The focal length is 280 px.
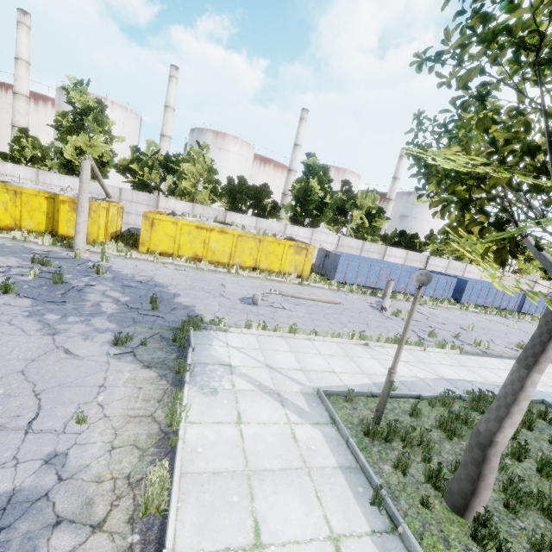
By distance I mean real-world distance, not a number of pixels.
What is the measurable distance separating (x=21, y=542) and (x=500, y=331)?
22.8m

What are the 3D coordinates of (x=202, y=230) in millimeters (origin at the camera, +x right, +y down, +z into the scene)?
(-4839, -2971, 18109)

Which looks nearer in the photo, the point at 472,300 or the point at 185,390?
the point at 185,390

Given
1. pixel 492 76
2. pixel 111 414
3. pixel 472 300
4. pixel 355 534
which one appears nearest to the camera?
pixel 492 76

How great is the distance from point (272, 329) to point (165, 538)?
7.04 metres

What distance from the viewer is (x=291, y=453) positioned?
477 cm

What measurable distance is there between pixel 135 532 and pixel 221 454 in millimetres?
1465

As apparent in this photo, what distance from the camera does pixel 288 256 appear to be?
786 inches

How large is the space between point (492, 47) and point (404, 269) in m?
22.1

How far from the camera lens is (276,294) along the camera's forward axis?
14531mm

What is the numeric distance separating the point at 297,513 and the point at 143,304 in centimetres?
804

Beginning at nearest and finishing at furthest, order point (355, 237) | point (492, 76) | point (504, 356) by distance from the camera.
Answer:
point (492, 76) < point (504, 356) < point (355, 237)

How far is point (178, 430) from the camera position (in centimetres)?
471

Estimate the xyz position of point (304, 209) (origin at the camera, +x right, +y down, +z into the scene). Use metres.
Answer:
(2.76, -6.58, 27.16)

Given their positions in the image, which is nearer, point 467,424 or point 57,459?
point 57,459

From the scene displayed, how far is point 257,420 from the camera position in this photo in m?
5.36

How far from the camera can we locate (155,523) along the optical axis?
3.31 m

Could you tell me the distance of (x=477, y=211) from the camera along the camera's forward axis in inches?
132

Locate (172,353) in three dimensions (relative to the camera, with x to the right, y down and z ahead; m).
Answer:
(-2.63, 1.97, 7.04)

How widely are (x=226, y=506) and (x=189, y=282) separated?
10859 mm

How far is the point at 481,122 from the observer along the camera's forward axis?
253 cm

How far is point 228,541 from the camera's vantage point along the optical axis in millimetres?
3299
